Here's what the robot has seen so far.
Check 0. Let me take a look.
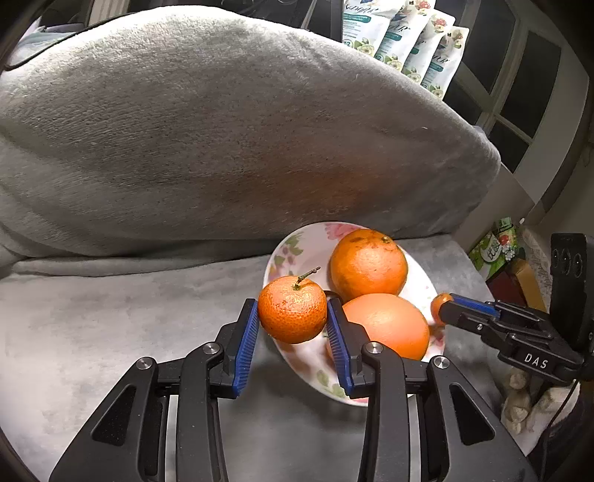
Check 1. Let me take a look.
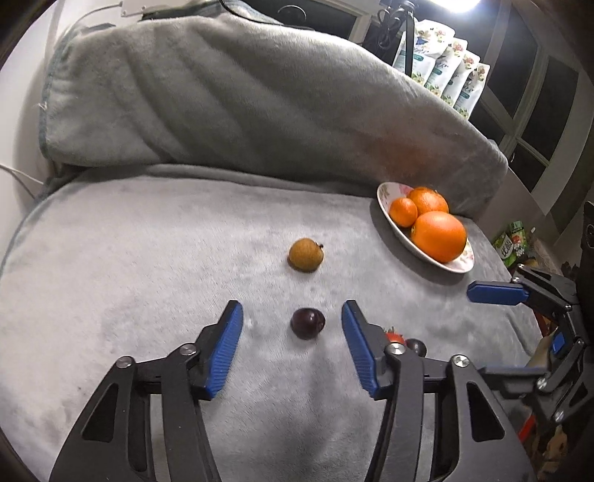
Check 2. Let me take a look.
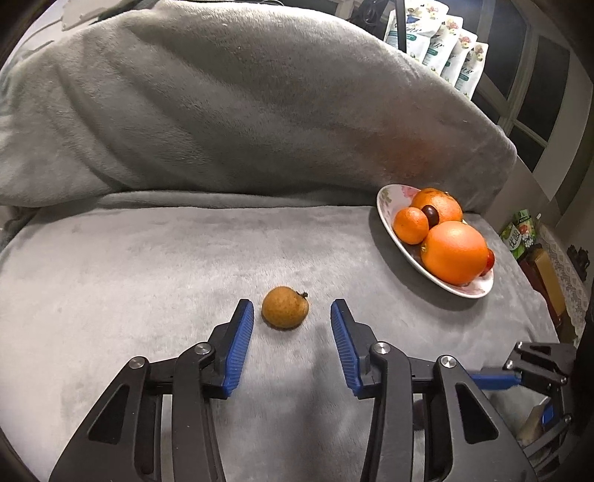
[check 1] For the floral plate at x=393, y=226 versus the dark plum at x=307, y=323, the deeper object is the floral plate.
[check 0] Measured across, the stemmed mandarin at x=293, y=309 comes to 0.035 m.
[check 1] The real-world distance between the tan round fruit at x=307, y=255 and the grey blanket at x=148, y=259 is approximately 0.130 m.
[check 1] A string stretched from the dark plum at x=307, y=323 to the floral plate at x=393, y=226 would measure 0.157 m.
